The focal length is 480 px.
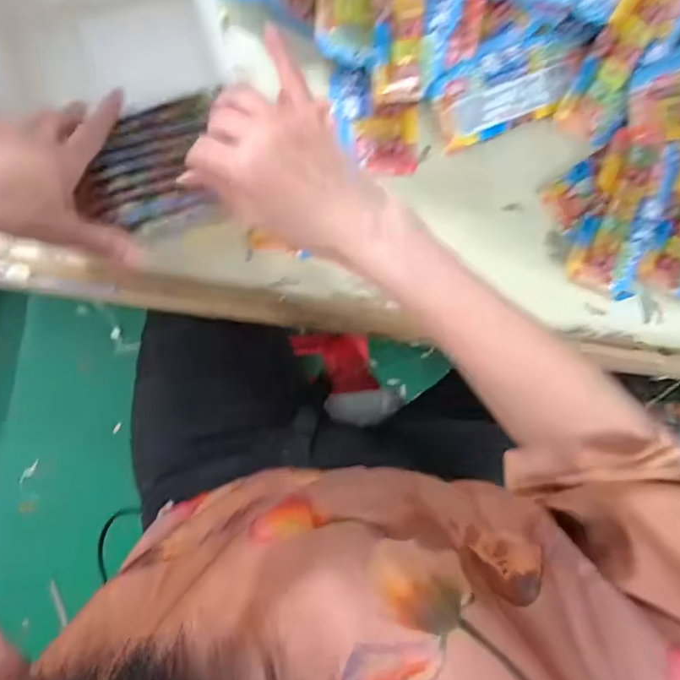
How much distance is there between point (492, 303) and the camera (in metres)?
0.305

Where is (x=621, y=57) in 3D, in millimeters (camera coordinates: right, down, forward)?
(246, -249, 433)

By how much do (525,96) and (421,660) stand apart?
17.71 inches

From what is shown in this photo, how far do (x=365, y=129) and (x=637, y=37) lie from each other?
0.801 feet

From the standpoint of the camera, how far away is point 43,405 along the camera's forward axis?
38.90 inches

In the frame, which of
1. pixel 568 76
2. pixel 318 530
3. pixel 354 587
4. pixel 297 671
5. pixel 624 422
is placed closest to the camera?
pixel 297 671

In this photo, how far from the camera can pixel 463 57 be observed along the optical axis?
0.437m

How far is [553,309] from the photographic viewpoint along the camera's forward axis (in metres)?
0.485

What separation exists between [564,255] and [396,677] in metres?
0.401

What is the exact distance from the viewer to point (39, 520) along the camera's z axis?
3.185 ft

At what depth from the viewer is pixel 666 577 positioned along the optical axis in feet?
0.723

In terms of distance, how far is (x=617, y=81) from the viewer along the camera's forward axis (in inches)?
17.27

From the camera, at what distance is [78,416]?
3.279ft

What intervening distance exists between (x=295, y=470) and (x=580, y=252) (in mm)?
334

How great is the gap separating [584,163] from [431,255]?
0.270 meters

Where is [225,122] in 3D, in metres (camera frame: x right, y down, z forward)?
(-0.070, -0.132, 0.286)

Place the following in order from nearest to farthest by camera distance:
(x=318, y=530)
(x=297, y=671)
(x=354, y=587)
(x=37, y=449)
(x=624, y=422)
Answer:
(x=297, y=671), (x=354, y=587), (x=318, y=530), (x=624, y=422), (x=37, y=449)

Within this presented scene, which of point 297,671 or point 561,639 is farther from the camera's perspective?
point 561,639

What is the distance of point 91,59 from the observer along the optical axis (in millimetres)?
410

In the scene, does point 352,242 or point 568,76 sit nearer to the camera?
point 352,242

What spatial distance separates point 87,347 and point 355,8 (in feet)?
2.783

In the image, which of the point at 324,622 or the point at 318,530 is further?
the point at 318,530

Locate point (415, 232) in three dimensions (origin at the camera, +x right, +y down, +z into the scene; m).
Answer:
(0.045, -0.065, 0.292)
